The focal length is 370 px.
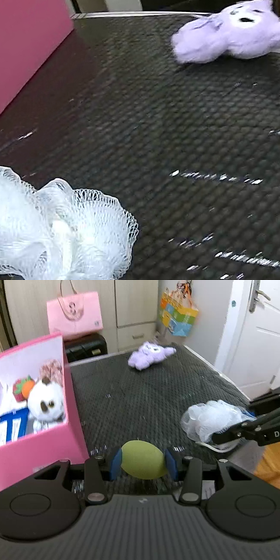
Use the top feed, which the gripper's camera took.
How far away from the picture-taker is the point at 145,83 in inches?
12.30

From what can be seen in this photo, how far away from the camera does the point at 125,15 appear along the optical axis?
1.438 ft

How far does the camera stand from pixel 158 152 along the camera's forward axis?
0.814ft

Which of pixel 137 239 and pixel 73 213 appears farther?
pixel 137 239

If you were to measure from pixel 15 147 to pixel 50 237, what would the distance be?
185mm

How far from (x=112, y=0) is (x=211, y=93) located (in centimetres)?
95.0

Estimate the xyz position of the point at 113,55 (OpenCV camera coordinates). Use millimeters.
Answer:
(-24, -84, 361)

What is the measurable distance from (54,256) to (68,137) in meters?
0.172

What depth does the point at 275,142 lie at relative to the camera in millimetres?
234

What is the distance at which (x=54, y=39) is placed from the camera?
0.394 meters

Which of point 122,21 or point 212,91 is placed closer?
point 212,91

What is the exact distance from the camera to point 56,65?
37.2 cm

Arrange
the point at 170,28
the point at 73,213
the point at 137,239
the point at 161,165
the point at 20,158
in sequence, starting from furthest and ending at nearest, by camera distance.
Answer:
1. the point at 170,28
2. the point at 20,158
3. the point at 161,165
4. the point at 137,239
5. the point at 73,213

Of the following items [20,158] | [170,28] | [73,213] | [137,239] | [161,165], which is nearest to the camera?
[73,213]

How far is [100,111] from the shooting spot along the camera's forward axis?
29.7 centimetres

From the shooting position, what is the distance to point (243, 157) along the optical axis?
9.06 inches

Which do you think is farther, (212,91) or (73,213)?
(212,91)

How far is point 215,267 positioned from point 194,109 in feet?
0.419

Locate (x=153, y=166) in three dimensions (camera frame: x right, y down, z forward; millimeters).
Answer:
(9, 17, 239)

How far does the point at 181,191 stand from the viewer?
22.1 cm

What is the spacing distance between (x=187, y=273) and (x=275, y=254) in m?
0.048

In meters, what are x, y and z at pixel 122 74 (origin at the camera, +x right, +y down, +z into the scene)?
(-0.014, -0.059, 0.331)

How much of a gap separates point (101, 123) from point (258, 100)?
0.121 meters
